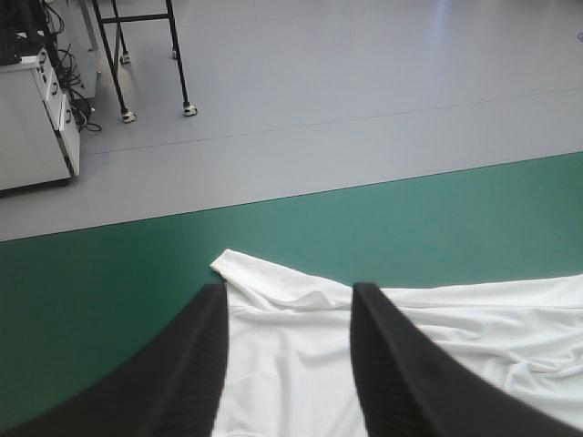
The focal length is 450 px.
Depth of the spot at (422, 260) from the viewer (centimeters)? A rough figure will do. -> 65 centimeters
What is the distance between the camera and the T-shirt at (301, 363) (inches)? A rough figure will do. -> 20 inches
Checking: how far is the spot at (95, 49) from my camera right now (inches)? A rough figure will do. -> 117 inches
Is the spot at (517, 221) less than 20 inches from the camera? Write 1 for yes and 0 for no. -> 0
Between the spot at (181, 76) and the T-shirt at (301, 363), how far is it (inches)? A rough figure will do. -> 90 inches
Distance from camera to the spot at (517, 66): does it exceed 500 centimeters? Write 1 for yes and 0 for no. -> 0
